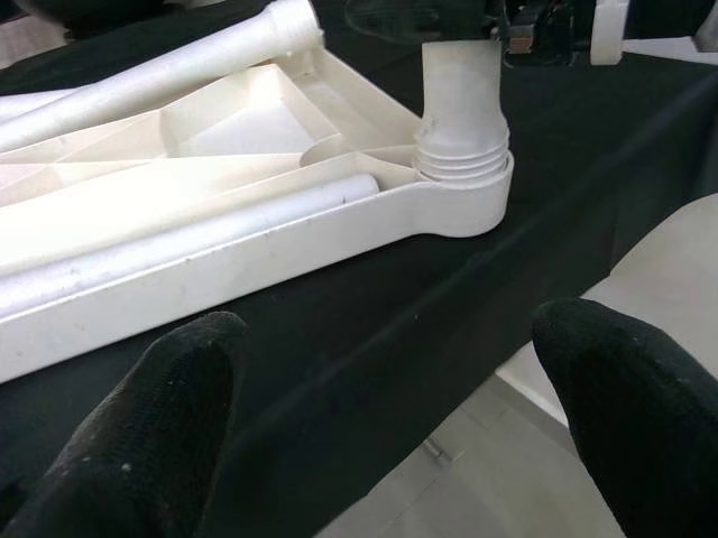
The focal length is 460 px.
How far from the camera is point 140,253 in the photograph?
8.60 inches

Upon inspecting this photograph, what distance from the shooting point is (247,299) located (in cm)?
23.8

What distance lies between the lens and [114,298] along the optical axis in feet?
0.699

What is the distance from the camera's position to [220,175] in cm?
28.7

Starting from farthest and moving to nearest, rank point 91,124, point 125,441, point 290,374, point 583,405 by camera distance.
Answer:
point 91,124
point 290,374
point 583,405
point 125,441

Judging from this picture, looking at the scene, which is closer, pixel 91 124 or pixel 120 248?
pixel 120 248

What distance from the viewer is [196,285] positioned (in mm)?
223

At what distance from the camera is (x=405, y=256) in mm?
251

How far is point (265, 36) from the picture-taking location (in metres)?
0.404

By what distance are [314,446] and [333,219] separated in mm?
109

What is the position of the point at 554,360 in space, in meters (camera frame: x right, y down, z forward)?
(0.036, 0.017, 0.088)

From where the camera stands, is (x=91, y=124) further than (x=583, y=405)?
Yes

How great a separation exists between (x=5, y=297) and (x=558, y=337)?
0.755ft

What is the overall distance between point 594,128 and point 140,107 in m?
0.359

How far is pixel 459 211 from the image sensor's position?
246mm

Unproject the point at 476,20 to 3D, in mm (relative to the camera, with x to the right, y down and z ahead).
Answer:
(46, -102, 187)

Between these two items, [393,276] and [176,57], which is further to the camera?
[176,57]

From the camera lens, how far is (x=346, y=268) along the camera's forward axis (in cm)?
24.8

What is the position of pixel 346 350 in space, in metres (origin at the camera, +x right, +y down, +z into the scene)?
(-0.008, 0.038, 0.214)

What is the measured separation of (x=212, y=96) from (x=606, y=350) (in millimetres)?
390

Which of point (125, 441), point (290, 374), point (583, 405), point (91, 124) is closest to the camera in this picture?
point (125, 441)

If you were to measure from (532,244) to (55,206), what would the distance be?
0.943 ft

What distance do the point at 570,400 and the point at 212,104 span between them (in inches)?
14.96
